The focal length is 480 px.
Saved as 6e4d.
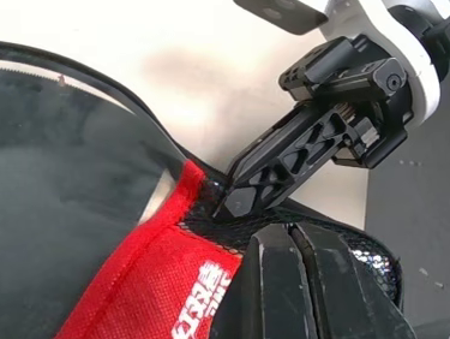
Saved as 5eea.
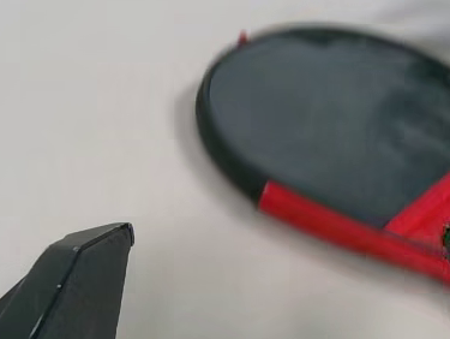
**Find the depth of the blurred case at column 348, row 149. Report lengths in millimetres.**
218mm

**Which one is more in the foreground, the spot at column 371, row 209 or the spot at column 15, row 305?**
The spot at column 15, row 305

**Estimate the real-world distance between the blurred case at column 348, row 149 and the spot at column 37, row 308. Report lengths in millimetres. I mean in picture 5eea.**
177mm

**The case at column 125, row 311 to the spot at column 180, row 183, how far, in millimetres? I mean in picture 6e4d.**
73mm

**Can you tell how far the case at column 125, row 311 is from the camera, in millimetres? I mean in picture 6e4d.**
188mm

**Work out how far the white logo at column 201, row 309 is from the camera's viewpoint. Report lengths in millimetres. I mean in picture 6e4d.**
194mm

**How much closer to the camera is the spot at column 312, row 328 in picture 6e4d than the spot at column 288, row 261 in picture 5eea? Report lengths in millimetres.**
115mm

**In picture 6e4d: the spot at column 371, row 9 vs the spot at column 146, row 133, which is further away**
The spot at column 146, row 133

